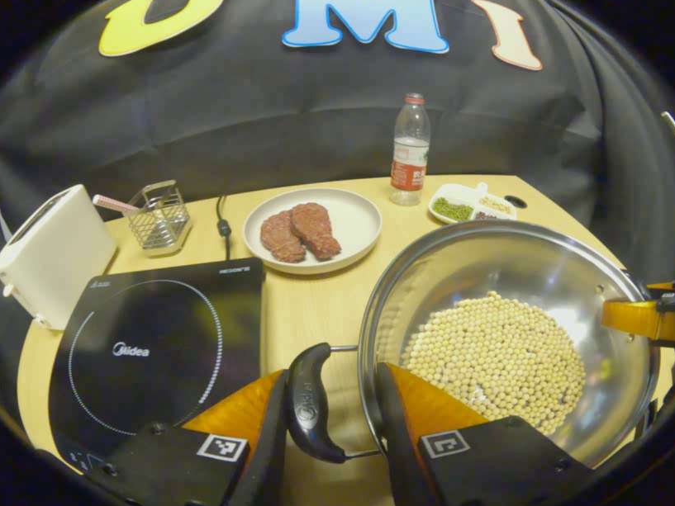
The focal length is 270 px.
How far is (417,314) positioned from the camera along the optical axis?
216 mm

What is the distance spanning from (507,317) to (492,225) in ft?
0.34

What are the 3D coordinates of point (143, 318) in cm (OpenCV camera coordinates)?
(-20.4, 7.9, 21.6)

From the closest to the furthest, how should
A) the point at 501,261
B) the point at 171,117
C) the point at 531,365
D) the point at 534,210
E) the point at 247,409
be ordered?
the point at 247,409 → the point at 531,365 → the point at 501,261 → the point at 171,117 → the point at 534,210

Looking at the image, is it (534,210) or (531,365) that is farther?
(534,210)

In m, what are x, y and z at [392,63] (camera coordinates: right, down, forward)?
(0.109, -0.407, 0.370)

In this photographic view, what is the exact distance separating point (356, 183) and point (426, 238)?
0.36 meters

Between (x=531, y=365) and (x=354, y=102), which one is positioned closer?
(x=531, y=365)

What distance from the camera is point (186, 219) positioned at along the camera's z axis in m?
0.42

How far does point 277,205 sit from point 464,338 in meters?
0.36

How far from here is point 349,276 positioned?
0.33 m

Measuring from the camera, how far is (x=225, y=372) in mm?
178

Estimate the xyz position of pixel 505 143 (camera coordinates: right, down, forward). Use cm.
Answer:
(42.1, -30.9, 50.8)

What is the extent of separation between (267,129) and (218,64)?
0.18 m

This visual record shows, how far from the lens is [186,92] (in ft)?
1.11

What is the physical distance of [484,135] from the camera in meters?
0.49

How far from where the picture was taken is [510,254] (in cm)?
22.7

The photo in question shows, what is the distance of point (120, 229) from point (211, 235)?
0.28 m

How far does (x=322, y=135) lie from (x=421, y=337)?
444 millimetres

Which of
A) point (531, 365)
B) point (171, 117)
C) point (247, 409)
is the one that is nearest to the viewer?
point (247, 409)

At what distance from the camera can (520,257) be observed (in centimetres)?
22.5

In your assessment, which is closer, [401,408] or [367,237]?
[401,408]

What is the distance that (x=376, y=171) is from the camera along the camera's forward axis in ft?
1.82
